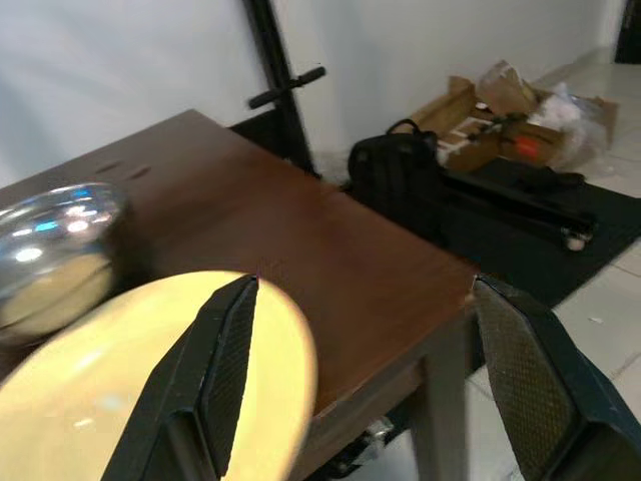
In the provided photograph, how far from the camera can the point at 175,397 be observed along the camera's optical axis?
0.068 meters

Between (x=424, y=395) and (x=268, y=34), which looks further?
(x=268, y=34)

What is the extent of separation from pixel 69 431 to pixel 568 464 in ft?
0.870

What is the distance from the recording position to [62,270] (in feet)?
0.903

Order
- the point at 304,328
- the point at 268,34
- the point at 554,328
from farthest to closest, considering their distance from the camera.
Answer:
1. the point at 268,34
2. the point at 304,328
3. the point at 554,328

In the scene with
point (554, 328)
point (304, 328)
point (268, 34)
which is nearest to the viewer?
point (554, 328)

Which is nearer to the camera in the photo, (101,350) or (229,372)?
(229,372)

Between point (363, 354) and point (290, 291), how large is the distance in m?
0.075

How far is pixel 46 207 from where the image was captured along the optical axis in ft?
1.164

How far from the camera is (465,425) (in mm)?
348

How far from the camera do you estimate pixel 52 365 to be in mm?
267

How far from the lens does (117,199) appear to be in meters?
0.342

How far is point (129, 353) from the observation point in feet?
0.903

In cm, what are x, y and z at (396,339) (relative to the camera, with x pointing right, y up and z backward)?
(4.4, -6.2, -23.7)

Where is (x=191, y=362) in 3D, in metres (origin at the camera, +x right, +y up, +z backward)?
(-0.023, -0.023, -0.074)

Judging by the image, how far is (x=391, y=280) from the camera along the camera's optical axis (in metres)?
0.273

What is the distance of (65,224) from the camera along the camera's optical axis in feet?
1.148

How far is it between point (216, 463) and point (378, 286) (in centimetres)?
20.7

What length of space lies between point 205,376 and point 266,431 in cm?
14.6

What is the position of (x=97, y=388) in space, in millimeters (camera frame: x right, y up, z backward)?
(-142, -100, -261)

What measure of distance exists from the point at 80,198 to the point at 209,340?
34.0cm

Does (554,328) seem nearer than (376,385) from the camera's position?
Yes

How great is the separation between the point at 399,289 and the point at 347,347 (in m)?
0.054
